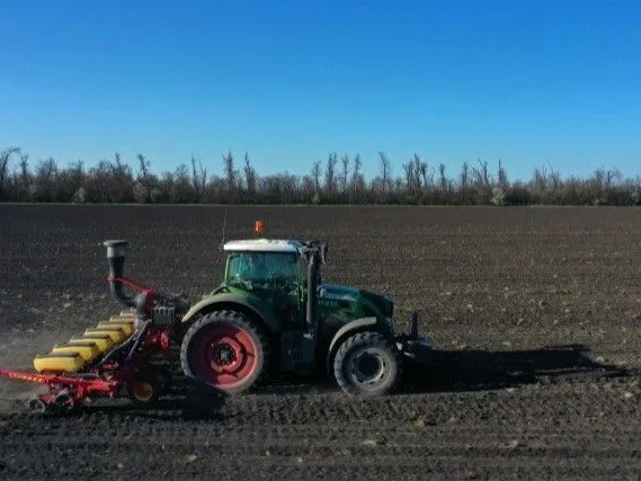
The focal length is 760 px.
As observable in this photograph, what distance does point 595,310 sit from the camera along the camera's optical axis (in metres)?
13.9

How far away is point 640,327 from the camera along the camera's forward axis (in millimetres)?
12293

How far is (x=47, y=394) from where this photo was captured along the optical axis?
767cm

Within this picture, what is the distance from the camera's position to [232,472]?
607cm

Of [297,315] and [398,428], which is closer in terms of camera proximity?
[398,428]

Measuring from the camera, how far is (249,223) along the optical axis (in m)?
35.7

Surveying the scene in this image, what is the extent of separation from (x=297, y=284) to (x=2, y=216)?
3135 cm

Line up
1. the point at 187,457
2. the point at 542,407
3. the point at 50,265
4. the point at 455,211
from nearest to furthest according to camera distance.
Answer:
the point at 187,457, the point at 542,407, the point at 50,265, the point at 455,211

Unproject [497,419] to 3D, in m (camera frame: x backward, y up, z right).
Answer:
(-7.40, -1.75, 1.73)

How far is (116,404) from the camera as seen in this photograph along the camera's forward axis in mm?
7987

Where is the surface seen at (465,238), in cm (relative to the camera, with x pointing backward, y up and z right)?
(-2820, 8, 541)

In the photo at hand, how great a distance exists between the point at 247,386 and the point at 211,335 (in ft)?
2.30

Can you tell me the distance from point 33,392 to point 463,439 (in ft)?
15.6

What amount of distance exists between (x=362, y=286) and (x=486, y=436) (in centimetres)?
1016

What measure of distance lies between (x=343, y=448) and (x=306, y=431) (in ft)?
1.88

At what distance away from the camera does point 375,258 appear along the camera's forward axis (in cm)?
2170

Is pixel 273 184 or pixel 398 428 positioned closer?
pixel 398 428

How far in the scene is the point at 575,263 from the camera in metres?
20.9

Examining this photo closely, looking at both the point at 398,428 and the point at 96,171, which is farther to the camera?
the point at 96,171

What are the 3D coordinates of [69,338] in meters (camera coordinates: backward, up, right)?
(-11.34, -1.45, -3.71)

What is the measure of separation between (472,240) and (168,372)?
20.1 meters

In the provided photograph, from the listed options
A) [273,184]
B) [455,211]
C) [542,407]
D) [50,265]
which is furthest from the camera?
[273,184]

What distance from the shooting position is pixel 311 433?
277 inches
